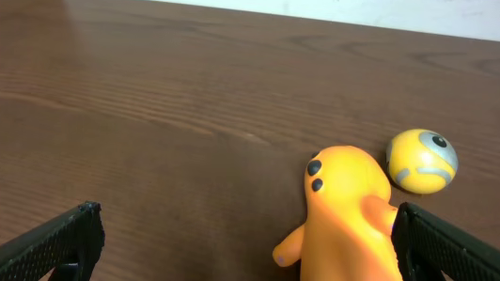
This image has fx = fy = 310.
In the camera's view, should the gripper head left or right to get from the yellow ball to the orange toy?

left

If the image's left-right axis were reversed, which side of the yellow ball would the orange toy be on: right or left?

right

